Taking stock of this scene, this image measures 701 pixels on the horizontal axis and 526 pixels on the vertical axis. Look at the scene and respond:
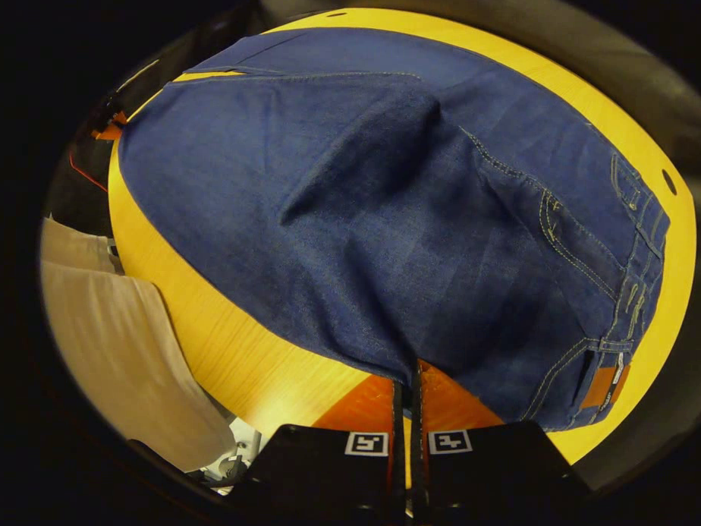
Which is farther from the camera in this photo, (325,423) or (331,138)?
(331,138)

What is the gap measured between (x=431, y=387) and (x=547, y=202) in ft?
0.464

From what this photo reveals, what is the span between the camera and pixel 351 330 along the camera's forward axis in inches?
4.81

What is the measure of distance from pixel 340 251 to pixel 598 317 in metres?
0.176

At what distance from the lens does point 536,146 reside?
12.2cm

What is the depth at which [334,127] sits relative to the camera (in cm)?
13.6

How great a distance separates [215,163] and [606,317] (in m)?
0.313

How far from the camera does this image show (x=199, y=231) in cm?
15.0

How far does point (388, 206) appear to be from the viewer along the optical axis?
0.430 feet

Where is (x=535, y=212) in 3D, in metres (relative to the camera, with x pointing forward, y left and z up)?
(0.112, -0.109, 0.036)

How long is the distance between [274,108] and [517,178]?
0.622 feet

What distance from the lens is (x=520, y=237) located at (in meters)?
0.115

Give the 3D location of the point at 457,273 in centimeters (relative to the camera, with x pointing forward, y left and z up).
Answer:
(11.9, -5.5, -0.6)

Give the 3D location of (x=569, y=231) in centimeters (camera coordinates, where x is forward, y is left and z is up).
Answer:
(10.7, -13.6, 2.4)

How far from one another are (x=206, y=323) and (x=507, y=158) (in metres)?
0.240

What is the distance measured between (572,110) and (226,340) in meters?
0.381

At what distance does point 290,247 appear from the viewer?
13.7cm

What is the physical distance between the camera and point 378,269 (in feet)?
0.415

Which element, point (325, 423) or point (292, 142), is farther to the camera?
point (292, 142)

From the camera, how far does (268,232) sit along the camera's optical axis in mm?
141
